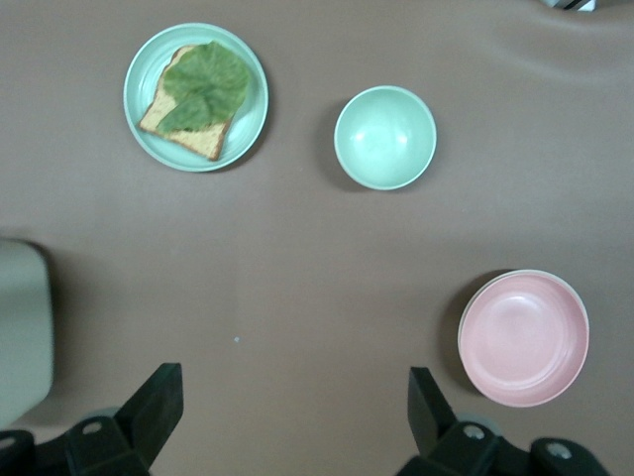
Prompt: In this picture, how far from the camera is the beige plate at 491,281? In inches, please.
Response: Estimated at 21.7 inches.

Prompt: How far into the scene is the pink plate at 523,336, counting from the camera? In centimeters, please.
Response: About 57.0 centimeters from the camera.

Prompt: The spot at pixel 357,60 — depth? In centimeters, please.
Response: I'd estimate 54.8 centimeters.

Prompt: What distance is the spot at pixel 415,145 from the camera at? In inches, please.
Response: Around 21.0 inches.

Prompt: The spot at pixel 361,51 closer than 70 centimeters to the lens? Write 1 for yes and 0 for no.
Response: 1

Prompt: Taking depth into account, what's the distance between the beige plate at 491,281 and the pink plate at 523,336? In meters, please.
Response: 0.103 meters

